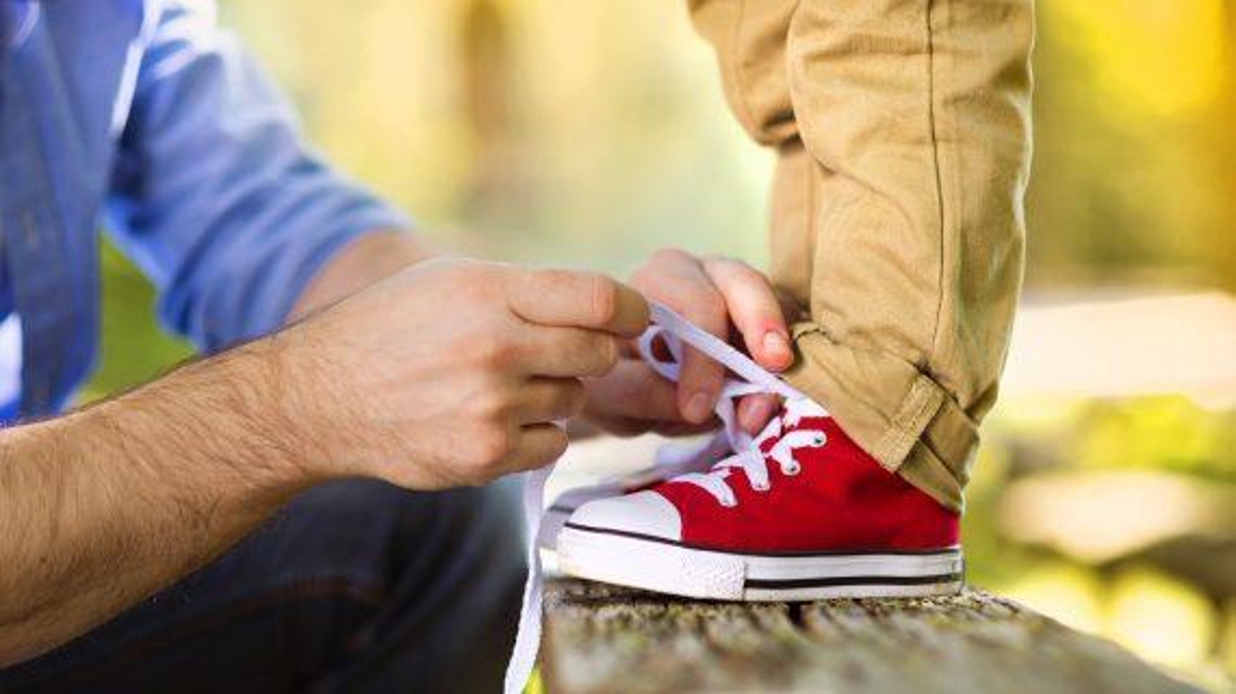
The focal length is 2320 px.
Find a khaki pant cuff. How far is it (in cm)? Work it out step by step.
Pixel: (890, 410)
Opposite edges: (794, 335), (968, 476)
Size in the image = √((968 - 794)² + (476 - 335)²) = 224 px
Physical size ≈ 9.7 cm
Depth = focal length × physical size / size in the image = 2320 × 9.7 / 224 = 100.5 cm
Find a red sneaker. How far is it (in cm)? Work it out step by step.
Pixel: (775, 525)
Opposite edges: (558, 538), (957, 517)
Size in the image = √((957 - 558)² + (538 - 517)²) = 400 px
Physical size ≈ 17.1 cm
Depth = focal length × physical size / size in the image = 2320 × 17.1 / 400 = 99.2 cm
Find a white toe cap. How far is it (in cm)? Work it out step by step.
Pixel: (632, 515)
Opposite edges: (571, 515), (681, 519)
Size in the image = √((681 - 571)² + (519 - 515)²) = 110 px
Physical size ≈ 4.7 cm
Depth = focal length × physical size / size in the image = 2320 × 4.7 / 110 = 99.1 cm
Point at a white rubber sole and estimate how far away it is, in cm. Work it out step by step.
Pixel: (753, 571)
Opposite edges: (558, 558), (961, 580)
Size in the image = √((961 - 558)² + (580 - 558)²) = 404 px
Physical size ≈ 17.0 cm
Depth = focal length × physical size / size in the image = 2320 × 17.0 / 404 = 97.6 cm
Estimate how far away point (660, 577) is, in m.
0.966
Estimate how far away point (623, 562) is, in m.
0.969
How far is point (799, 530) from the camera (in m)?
0.990
